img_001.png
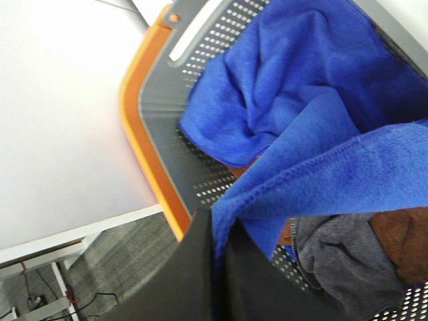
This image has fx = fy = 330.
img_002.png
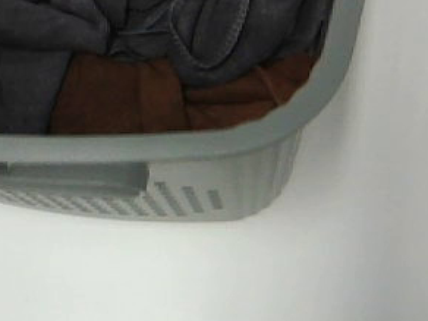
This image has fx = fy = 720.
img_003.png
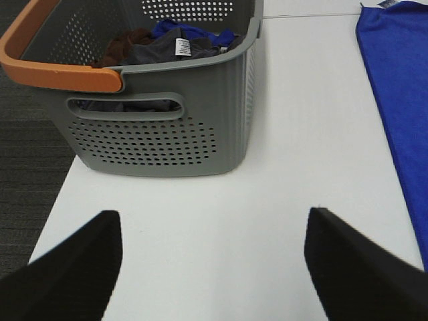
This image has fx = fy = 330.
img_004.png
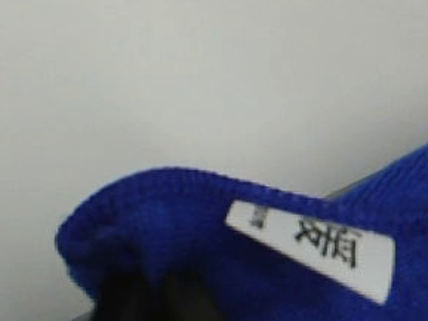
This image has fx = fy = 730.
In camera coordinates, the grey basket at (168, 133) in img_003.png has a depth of 14.5 in.
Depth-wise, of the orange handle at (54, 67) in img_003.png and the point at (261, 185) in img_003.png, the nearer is the orange handle at (54, 67) in img_003.png.
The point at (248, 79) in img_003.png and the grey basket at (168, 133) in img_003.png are 4.2 in apart.
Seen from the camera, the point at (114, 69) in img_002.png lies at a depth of 16.1 in.
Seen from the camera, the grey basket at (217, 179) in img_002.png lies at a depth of 11.3 in.
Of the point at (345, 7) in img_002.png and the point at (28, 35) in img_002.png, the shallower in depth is the point at (345, 7) in img_002.png.
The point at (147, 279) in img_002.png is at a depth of 16.3 in.
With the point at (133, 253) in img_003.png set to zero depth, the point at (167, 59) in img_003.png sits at 5.0 in.
